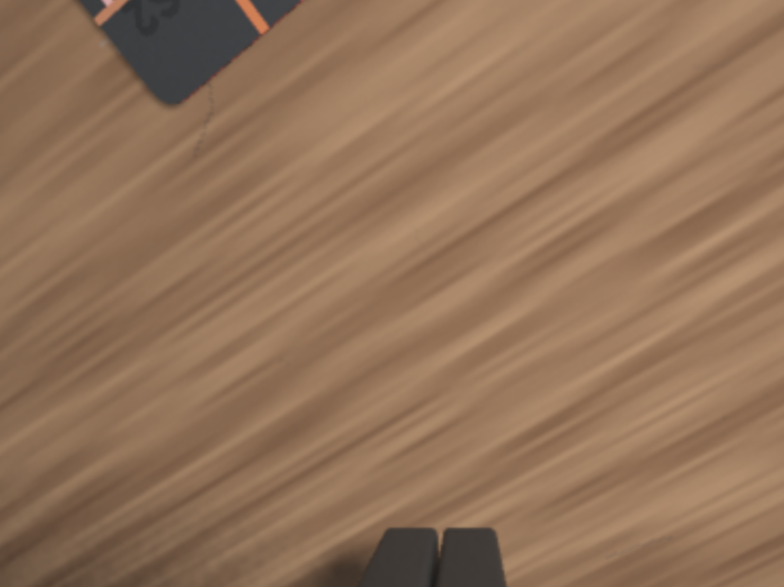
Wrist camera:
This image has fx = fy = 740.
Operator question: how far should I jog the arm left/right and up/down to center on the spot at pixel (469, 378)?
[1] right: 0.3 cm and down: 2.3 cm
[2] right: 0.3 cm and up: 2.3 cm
[2] right: 0.3 cm and up: 2.3 cm
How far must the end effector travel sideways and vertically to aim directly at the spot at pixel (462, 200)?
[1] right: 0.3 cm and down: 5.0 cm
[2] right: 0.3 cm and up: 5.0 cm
[2] right: 0.3 cm and up: 5.0 cm
